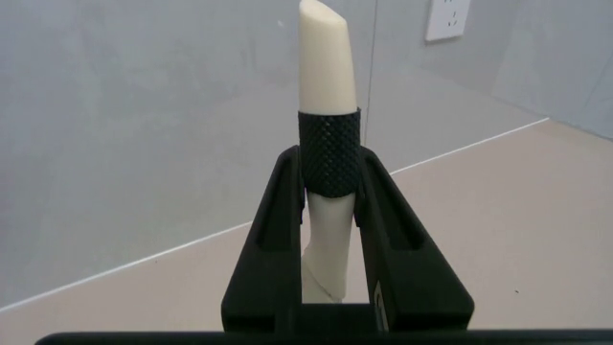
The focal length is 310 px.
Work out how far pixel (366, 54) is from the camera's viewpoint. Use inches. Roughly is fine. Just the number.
19
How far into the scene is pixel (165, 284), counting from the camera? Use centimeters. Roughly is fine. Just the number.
47
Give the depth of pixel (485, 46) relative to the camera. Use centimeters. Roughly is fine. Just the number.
57
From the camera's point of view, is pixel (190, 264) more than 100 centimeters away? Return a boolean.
False
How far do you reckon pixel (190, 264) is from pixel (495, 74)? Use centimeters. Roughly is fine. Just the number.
68
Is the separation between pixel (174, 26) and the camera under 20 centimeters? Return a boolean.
False
